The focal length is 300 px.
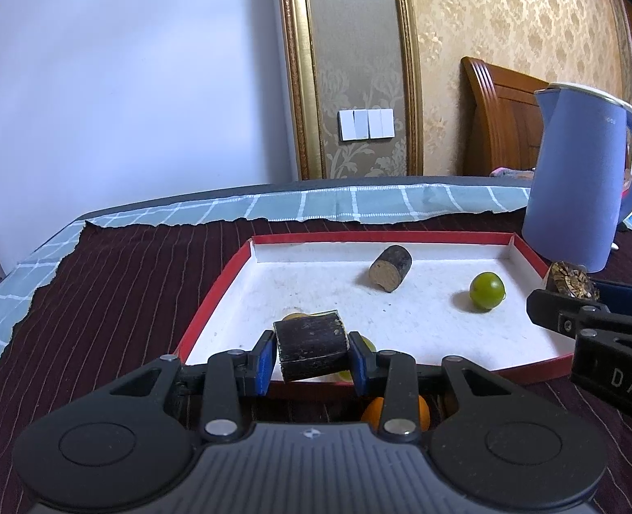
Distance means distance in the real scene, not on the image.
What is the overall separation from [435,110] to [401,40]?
28.0 cm

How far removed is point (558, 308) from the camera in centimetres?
11.3

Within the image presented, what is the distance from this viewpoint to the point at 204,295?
1.018ft

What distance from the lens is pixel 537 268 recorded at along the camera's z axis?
25.8 cm

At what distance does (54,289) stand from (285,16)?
80.4 cm

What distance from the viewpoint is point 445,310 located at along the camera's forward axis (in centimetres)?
25.6

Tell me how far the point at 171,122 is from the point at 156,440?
3.050ft

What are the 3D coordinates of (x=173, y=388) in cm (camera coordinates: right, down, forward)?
(-4.1, 3.7, 7.5)

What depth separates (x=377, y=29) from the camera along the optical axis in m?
0.702

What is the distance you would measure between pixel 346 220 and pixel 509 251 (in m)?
0.235

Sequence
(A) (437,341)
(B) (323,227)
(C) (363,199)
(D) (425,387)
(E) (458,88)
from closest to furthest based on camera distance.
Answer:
(D) (425,387)
(A) (437,341)
(B) (323,227)
(C) (363,199)
(E) (458,88)

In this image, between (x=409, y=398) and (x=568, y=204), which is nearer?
(x=409, y=398)

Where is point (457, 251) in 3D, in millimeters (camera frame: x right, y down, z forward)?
(160, -7, 321)

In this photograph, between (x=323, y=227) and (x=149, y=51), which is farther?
(x=149, y=51)

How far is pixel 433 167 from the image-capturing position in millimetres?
1001

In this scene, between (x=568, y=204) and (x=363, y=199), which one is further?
(x=363, y=199)

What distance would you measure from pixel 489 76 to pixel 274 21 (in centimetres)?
74.3

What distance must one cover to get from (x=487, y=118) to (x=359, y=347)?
3.438ft

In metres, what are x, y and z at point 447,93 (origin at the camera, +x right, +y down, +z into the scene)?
(0.459, -0.573, 0.888)

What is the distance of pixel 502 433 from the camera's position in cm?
5.0

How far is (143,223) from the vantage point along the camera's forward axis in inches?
20.33

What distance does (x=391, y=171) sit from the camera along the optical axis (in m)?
0.917

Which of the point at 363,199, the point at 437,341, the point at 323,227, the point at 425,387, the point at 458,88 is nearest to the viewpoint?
the point at 425,387
